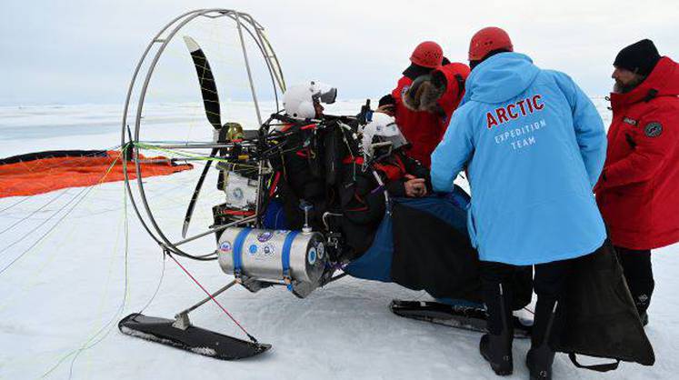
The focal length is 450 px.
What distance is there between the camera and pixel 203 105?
3.62m

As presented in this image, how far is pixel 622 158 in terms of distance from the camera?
3.01 m

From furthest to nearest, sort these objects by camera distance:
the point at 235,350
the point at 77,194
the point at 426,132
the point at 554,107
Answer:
the point at 77,194, the point at 426,132, the point at 235,350, the point at 554,107

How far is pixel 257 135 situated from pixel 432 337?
189cm

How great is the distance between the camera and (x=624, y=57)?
2887mm

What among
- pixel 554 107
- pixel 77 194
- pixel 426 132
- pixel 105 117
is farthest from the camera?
pixel 105 117

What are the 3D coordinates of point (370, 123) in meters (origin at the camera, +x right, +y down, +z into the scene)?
(0.23, -0.49, 3.31)

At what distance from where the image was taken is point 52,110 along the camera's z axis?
6022 centimetres

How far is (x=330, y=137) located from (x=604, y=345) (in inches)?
80.1

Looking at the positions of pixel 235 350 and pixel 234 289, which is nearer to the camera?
pixel 235 350

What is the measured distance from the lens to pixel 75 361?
2.88 m

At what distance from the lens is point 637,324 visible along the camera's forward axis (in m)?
2.35

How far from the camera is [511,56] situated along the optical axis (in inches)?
92.3

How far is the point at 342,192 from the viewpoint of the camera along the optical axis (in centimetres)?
309

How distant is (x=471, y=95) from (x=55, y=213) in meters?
6.09

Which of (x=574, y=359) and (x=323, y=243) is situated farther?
(x=323, y=243)

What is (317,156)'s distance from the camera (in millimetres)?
3148

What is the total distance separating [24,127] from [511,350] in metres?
27.8

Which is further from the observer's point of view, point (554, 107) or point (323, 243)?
point (323, 243)

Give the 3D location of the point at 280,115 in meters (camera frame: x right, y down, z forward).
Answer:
(-0.45, -0.58, 3.44)

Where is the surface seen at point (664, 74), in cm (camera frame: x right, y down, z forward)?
(203, -72, 280)

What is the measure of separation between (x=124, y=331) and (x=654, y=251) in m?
5.13

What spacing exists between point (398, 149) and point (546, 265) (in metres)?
1.37
